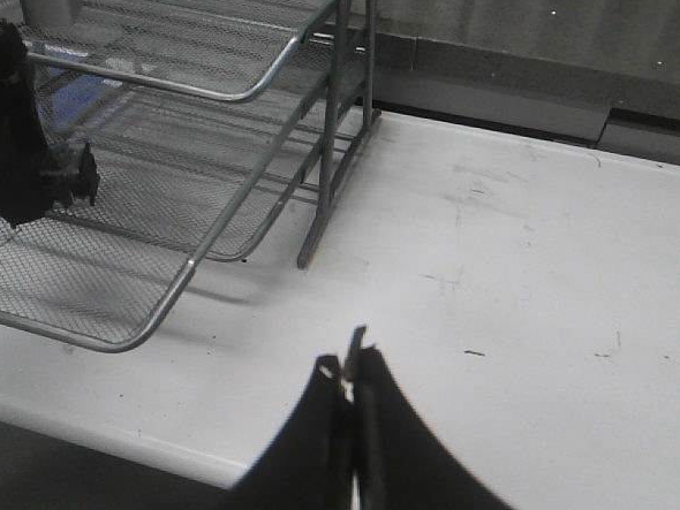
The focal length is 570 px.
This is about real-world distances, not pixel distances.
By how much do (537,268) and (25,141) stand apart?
15.79 inches

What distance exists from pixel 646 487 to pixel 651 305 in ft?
0.566

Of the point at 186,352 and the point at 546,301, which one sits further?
the point at 546,301

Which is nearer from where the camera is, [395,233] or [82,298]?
[82,298]

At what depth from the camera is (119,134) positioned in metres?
0.584

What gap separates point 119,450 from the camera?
354 millimetres

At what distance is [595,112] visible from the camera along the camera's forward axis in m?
0.635

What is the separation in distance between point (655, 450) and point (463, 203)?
0.273 meters

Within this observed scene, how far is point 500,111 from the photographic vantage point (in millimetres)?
663

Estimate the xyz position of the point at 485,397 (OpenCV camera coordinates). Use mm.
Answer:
(101, 98, 396)

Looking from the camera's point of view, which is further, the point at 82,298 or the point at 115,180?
the point at 115,180

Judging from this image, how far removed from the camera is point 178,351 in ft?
1.328

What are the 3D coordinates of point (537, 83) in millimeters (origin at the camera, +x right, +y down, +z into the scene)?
(217, -188, 621)

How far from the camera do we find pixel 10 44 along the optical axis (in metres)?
0.295

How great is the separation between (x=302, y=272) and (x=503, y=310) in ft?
0.545

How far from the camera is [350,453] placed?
9.7 cm

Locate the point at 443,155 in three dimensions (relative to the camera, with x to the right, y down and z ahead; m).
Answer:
(0.114, -0.110, 0.627)

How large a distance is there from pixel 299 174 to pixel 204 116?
23.1 centimetres

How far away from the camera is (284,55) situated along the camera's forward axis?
0.362 metres

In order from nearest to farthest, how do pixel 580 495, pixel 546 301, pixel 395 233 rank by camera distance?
pixel 580 495
pixel 546 301
pixel 395 233

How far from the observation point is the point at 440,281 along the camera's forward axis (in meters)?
0.479

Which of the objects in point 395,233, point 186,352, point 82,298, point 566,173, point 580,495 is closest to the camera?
point 580,495

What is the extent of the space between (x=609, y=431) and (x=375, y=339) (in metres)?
0.167
